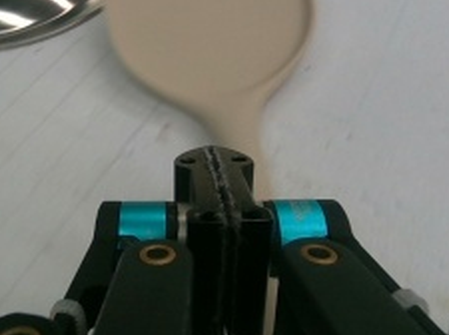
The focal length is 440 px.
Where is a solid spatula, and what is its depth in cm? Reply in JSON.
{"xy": [212, 20], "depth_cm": 19.2}
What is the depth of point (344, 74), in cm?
19.3
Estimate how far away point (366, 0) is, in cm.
22.1
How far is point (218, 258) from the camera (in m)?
0.073
